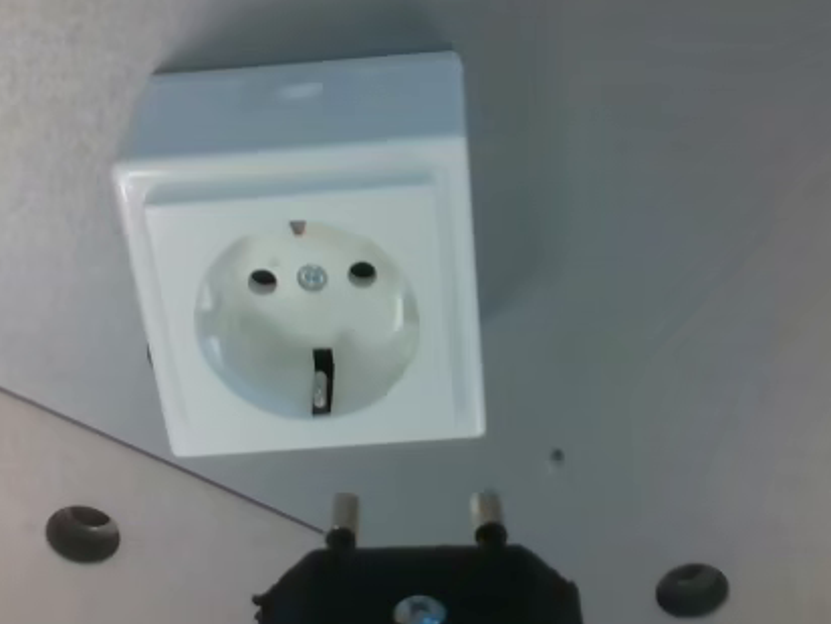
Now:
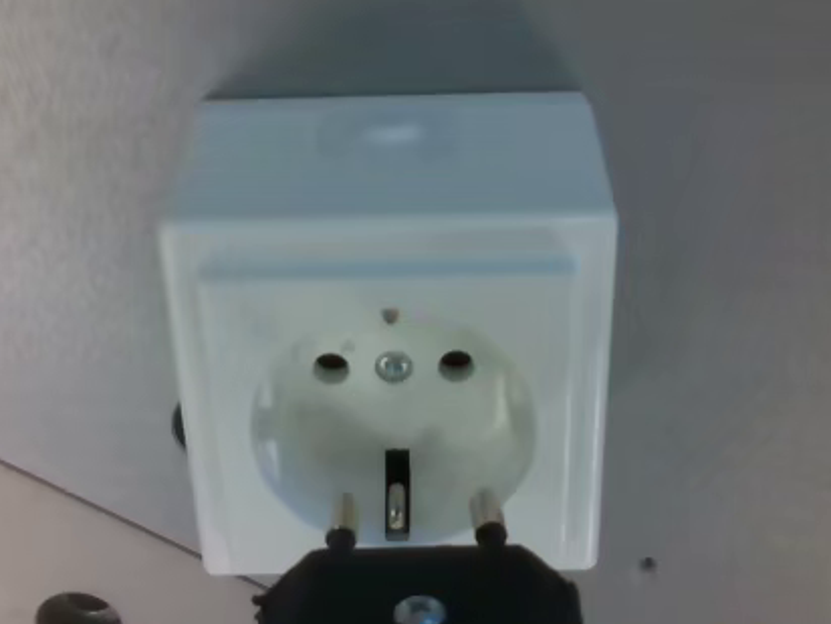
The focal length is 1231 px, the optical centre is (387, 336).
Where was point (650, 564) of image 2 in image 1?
[558, 456]
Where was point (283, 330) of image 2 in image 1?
[214, 244]
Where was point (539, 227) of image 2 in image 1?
[407, 151]
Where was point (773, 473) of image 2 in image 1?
[653, 369]
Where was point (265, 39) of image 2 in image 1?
[199, 22]
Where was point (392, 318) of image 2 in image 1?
[299, 229]
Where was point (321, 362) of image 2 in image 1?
[255, 277]
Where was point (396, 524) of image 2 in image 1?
[320, 403]
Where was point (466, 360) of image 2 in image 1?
[371, 270]
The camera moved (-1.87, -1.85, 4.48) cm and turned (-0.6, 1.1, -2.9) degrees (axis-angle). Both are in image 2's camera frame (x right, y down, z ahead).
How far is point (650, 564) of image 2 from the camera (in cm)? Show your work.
Match in image 1: (558, 456)
Lens distortion: small
With the camera's turn undone = (558, 456) rotated by (0.6, -1.1, 2.9) degrees = (528, 451)
Disparity in x = 528 - 650 = -122 px
Pixels from centre = 528 - 387 = 141 px
Depth = (focal length · move right - pixels from centre · move ahead) / disparity = (1231 · (-1.87) - 141 · 4.48) / (-122) = (-2301.97 - 631.68) / (-122) = -2933.65 / (-122) = 24.0 cm
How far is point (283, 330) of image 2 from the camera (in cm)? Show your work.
Match in image 1: (214, 244)
Lens distortion: small
With the camera's turn undone = (214, 244) rotated by (0.6, -1.1, 2.9) degrees = (195, 221)
Disparity in y = 221 - 330 = -109 px
Pixels from centre = 221 - 336 = -115 px
Depth = (focal length · move down - pixels from centre · move ahead) / disparity = (1231 · (-1.85) - (-115) · 4.48) / (-109) = (-2277.35 - (-515.2)) / (-109) = -1762.15 / (-109) = 16.2 cm
